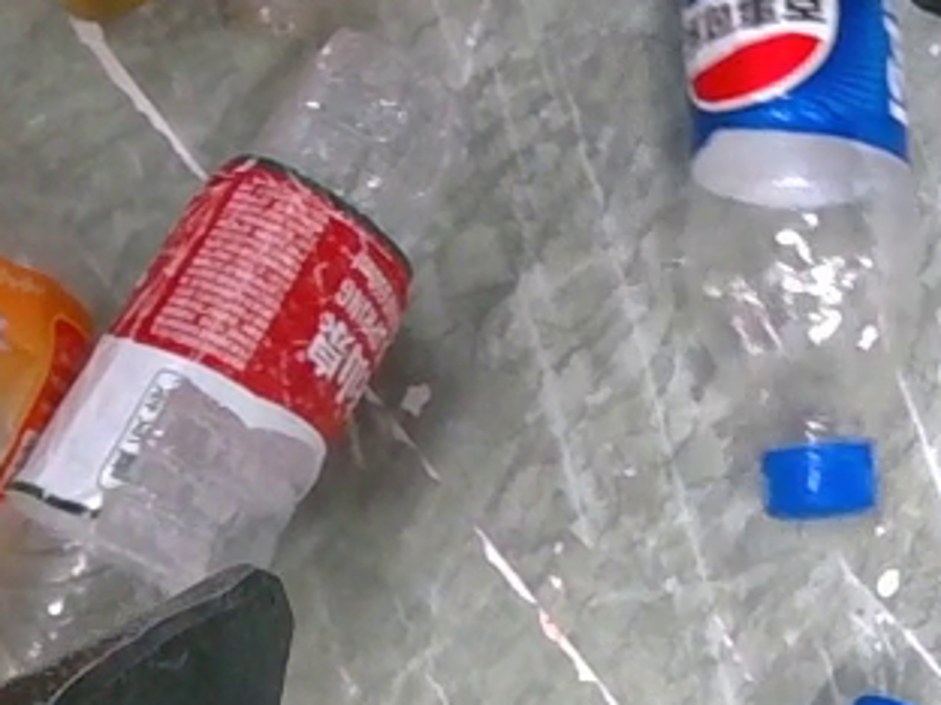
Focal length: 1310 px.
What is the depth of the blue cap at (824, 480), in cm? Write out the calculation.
Real size ≈ 3.0 cm
Edges: (764, 486), (875, 475)
Apparent size = sqrt((875 - 764)^2 + (486 - 475)^2) = 112 px
Depth = focal length * real size / apparent size = 1310 * 3.0 / 112 = 35.1 cm
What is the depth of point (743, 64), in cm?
34.6
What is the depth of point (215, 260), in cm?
26.7
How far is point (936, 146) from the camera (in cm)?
40.7
